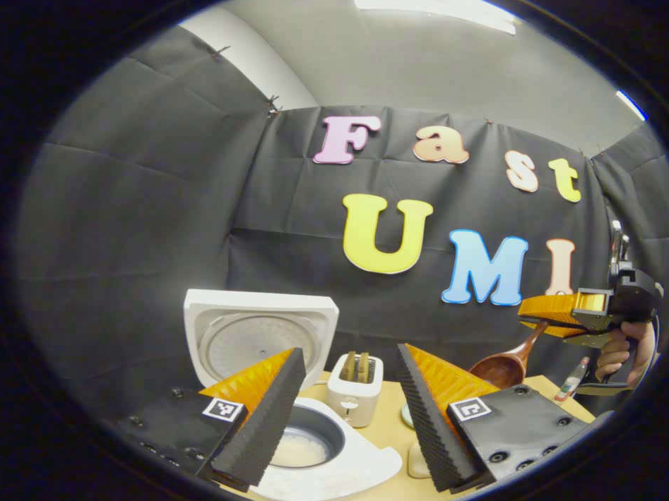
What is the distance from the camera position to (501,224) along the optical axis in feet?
2.434

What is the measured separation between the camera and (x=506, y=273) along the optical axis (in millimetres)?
712

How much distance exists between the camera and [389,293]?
834mm

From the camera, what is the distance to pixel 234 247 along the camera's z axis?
3.176ft

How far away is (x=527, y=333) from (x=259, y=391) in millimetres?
1062

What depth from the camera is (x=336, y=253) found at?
0.892 m

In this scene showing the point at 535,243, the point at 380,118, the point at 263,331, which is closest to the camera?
the point at 263,331

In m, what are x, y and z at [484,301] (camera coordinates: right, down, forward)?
(0.591, 0.232, 0.732)

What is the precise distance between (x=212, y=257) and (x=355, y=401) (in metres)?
0.825

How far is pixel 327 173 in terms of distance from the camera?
3.148 feet

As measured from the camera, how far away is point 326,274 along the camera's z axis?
2.923 ft

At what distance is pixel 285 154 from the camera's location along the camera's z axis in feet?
3.324

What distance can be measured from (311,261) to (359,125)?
797mm

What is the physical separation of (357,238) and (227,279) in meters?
0.629

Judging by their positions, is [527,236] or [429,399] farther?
[527,236]

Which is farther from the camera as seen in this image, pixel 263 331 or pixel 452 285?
pixel 452 285

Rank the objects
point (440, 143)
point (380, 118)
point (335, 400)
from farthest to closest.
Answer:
point (380, 118) > point (440, 143) > point (335, 400)

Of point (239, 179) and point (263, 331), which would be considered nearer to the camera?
point (263, 331)

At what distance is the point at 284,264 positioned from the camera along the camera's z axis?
0.924 meters

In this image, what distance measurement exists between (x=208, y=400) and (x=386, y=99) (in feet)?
9.522

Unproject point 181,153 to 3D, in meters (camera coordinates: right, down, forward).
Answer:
(-0.598, -0.422, 0.644)

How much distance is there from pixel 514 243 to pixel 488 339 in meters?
0.463

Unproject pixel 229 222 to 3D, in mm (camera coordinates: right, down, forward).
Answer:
(-488, -146, 957)
